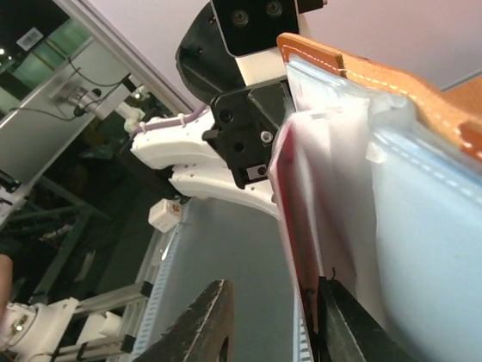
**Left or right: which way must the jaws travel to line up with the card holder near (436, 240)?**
right

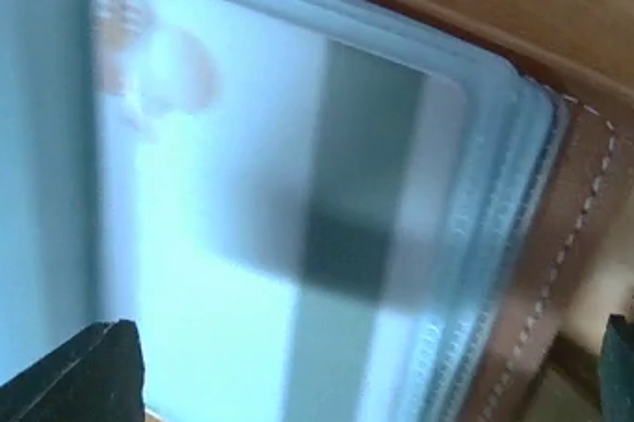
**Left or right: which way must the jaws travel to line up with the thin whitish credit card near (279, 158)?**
left

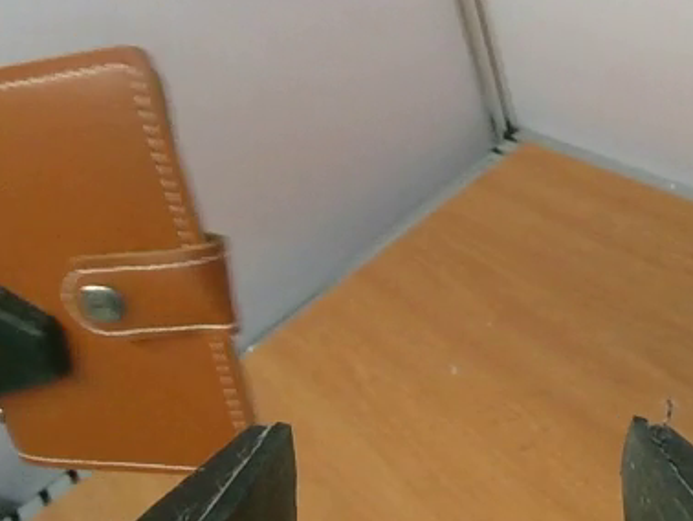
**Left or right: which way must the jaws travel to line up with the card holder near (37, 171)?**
left

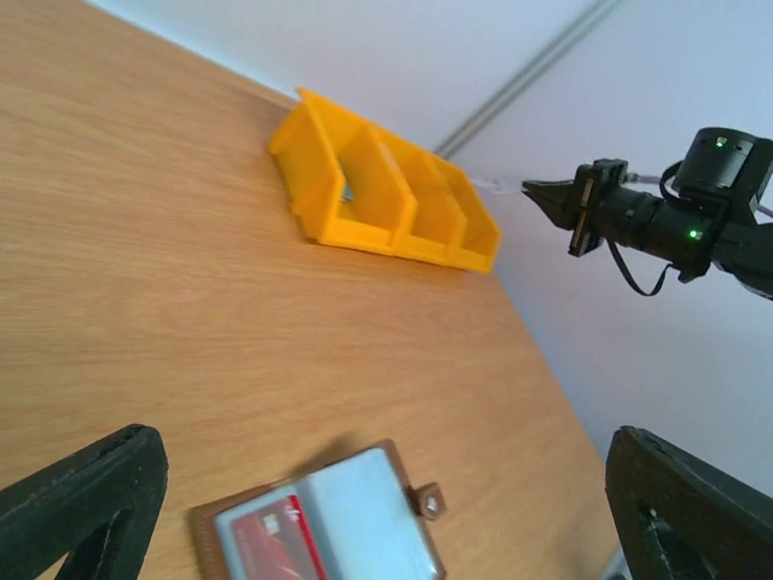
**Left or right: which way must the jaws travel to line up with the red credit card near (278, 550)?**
left

